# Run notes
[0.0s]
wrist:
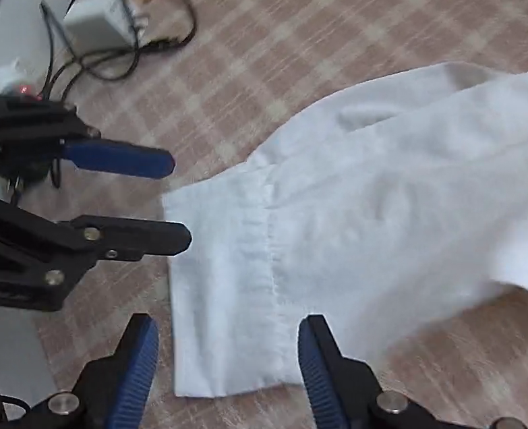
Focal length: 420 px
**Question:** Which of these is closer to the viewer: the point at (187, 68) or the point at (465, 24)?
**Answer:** the point at (465, 24)

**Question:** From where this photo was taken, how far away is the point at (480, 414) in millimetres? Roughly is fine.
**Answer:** about 168 mm

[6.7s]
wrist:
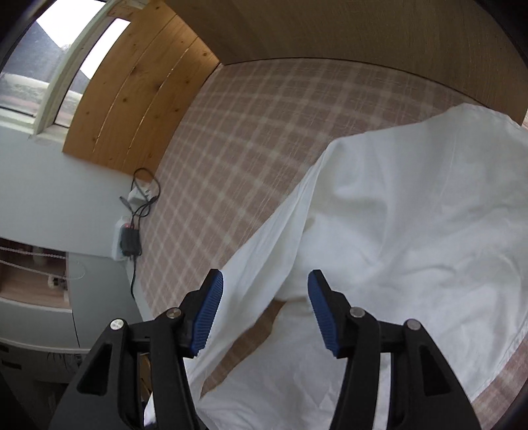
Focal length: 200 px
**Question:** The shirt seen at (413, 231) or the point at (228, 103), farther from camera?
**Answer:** the point at (228, 103)

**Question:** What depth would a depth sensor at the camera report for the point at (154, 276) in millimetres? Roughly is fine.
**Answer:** about 388 mm

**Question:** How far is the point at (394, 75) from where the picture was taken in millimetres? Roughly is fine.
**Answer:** about 152 mm

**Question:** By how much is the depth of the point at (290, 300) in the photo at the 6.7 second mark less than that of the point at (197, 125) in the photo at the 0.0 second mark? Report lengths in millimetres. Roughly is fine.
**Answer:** 98 mm

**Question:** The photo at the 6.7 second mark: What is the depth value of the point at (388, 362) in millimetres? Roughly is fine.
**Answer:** about 115 mm

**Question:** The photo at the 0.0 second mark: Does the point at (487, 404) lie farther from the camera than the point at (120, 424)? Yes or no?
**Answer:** yes

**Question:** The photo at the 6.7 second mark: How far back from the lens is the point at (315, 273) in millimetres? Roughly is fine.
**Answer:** about 109 mm

